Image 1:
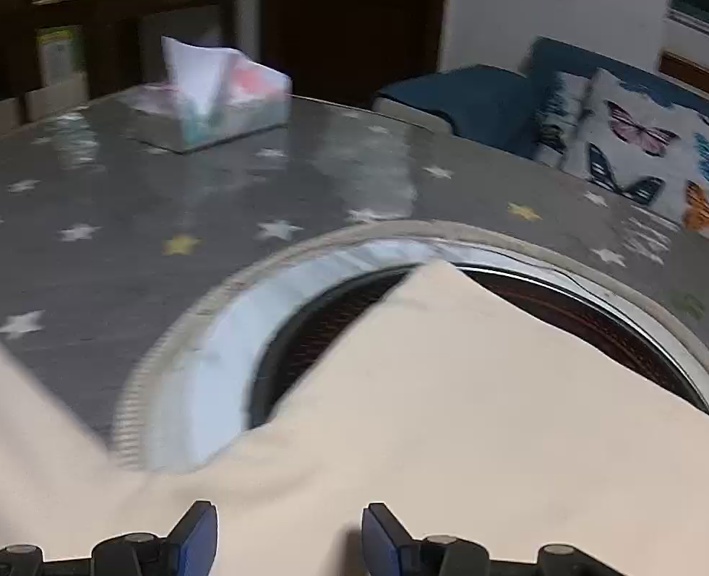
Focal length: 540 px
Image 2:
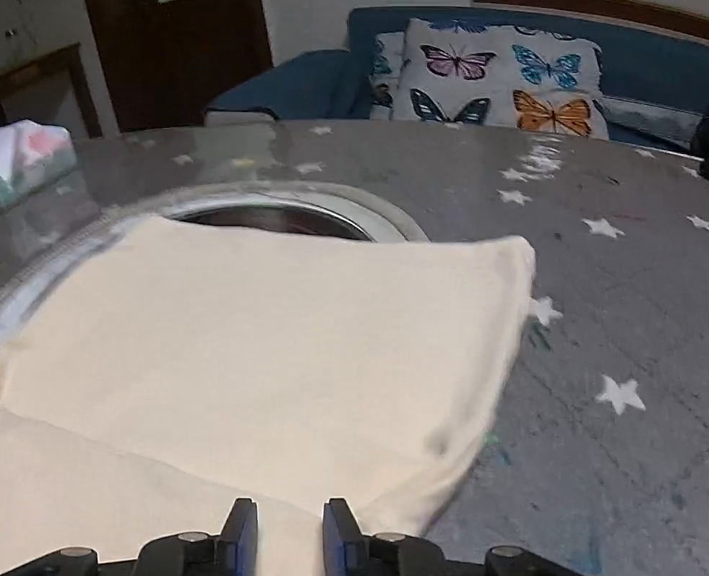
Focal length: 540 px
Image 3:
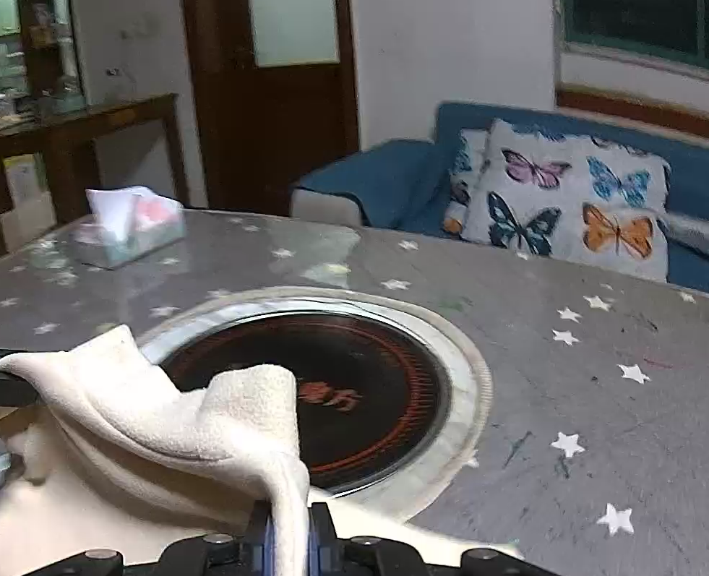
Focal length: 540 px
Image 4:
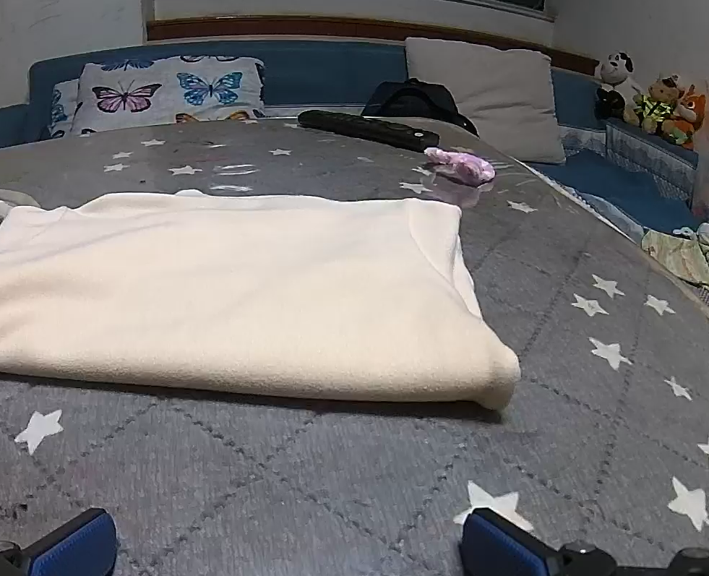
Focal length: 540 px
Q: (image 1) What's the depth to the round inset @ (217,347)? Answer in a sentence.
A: Measured from the camera, the round inset @ (217,347) is 0.237 meters away.
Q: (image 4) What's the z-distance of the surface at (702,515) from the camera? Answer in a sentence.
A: The surface at (702,515) sits 0.159 meters from the camera.
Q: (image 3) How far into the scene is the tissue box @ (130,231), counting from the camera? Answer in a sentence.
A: In camera coordinates, the tissue box @ (130,231) has a depth of 0.614 meters.
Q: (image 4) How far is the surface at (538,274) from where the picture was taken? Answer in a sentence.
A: As far as I can tell, the surface at (538,274) is 0.311 meters from the camera.
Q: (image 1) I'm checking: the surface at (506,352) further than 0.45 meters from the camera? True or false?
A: false
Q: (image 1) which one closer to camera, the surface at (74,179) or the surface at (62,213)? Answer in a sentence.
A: Out of the surface at (74,179) and the surface at (62,213), closest to the camera is the surface at (62,213).
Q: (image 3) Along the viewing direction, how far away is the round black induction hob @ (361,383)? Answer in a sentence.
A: Looking through the camera, the round black induction hob @ (361,383) is about 0.395 meters away.
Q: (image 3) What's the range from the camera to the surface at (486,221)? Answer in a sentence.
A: The range from the camera to the surface at (486,221) is 1.490 meters.
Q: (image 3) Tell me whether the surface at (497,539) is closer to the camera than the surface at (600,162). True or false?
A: true
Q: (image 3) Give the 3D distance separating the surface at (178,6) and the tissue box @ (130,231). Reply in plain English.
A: Straight-line distance, the surface at (178,6) to the tissue box @ (130,231): 2.164 meters.
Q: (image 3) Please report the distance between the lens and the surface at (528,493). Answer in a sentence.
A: The camera is separated from the surface at (528,493) by 0.283 meters.
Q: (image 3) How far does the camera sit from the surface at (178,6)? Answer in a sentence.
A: Seen from the camera, the surface at (178,6) lies at a depth of 2.245 meters.
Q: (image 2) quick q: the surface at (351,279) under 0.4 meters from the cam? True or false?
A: true
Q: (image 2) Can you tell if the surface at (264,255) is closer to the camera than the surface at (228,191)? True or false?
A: true
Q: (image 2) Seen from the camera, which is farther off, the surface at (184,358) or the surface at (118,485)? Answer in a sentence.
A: For the surface at (184,358) versus the surface at (118,485), the deeper object is the surface at (184,358).
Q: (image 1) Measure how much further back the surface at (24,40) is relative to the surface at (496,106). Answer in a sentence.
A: Along the optical axis, the surface at (24,40) is offset behind the surface at (496,106) by 1.660 meters.
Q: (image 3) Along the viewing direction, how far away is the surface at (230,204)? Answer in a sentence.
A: The surface at (230,204) sits 2.694 meters from the camera.
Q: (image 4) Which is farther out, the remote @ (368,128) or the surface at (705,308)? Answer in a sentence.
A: When the remote @ (368,128) and the surface at (705,308) are compared by camera distance, the farther is the remote @ (368,128).
